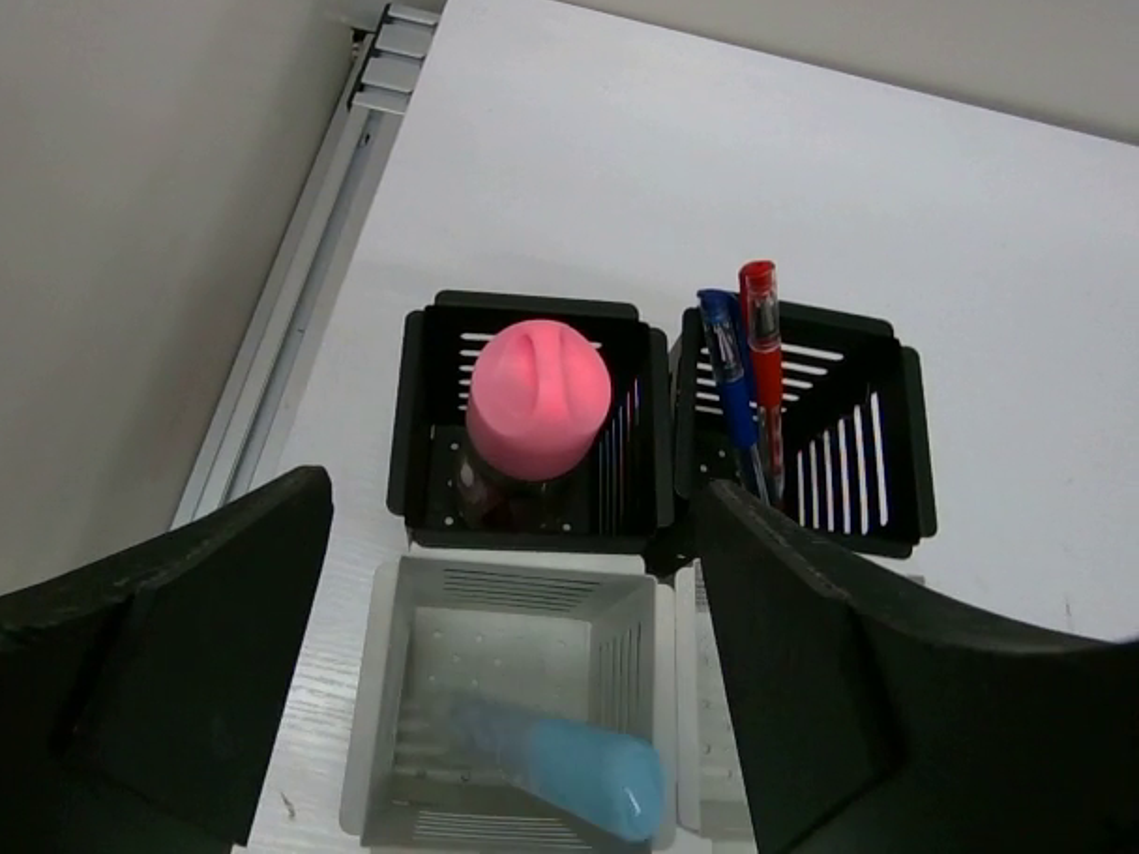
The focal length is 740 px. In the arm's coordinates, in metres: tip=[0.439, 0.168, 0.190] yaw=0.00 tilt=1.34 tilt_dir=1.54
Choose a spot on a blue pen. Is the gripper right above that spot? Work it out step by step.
Blue pen: at (729, 377)
Where the gripper would land: (491, 575)
Error right in the image ≈ 0.082 m
Error up in the image ≈ 0.075 m
Image right, in the arm's axes = (cos(yaw), sin(yaw)) = (cos(0.00), sin(0.00)) = (1.000, 0.000)
Image up, in the arm's axes = (-sin(yaw), cos(yaw)) = (0.000, 1.000)
Move = error right × image right + error up × image up = 0.082 × (1.000, 0.000) + 0.075 × (0.000, 1.000) = (0.082, 0.075) m
Target = tip + move = (0.439, 0.168) + (0.082, 0.075) = (0.521, 0.243) m
Length of the move = √(0.082² + 0.075²) = 0.111 m
Lined up (within 0.02 m)? 0.111 ≥ 0.02, so no
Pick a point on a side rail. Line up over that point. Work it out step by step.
Side rail: at (317, 274)
Where the gripper would land: (491, 575)
Error right in the image ≈ -0.091 m
Error up in the image ≈ 0.182 m
Image right, in the arm's axes = (cos(yaw), sin(yaw)) = (cos(0.00), sin(0.00)) = (1.000, 0.000)
Image up, in the arm's axes = (-sin(yaw), cos(yaw)) = (0.000, 1.000)
Move = error right × image right + error up × image up = -0.091 × (1.000, 0.000) + 0.182 × (0.000, 1.000) = (-0.091, 0.182) m
Target = tip + move = (0.439, 0.168) + (-0.091, 0.182) = (0.348, 0.350) m
Length of the move = √((-0.091)² + 0.182²) = 0.203 m
Lined up before the move (within 0.02 m)? 0.203 ≥ 0.02, so no
